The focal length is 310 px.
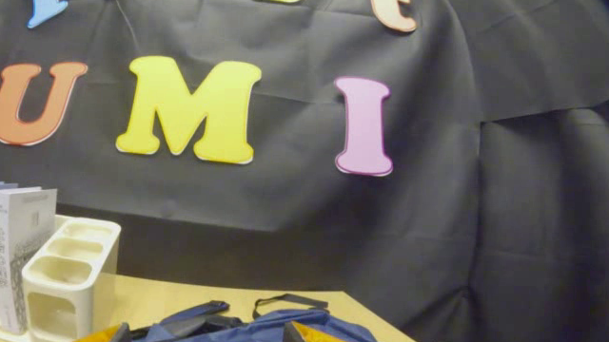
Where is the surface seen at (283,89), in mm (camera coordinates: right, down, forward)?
(-47, -257, 850)

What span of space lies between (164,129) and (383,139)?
1.985 feet

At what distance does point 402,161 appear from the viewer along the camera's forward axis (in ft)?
2.96

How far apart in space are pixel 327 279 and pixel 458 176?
0.57 metres

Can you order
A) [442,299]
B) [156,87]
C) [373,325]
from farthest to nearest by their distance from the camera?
[442,299] → [156,87] → [373,325]

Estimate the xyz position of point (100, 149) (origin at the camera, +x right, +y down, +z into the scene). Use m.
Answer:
(-0.517, -0.081, 0.687)

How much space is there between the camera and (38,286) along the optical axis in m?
0.24

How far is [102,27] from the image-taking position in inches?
29.63

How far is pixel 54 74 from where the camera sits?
26.94 inches

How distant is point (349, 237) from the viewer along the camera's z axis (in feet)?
2.75

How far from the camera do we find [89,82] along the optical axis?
0.71 metres

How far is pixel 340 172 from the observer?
842mm

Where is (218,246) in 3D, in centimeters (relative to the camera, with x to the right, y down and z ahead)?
(-20.9, 21.2, 73.4)

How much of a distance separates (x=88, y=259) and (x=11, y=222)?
13.2cm

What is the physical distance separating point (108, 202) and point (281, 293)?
529 mm

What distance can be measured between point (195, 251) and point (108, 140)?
40.7 cm

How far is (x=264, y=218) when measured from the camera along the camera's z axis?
2.531ft

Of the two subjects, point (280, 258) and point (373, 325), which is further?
point (280, 258)

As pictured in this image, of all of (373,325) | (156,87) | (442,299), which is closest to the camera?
(373,325)

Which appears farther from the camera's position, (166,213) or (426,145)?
(426,145)

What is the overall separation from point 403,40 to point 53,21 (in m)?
1.21

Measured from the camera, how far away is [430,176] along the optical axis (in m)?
0.93

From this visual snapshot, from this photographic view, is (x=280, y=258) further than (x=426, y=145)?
No
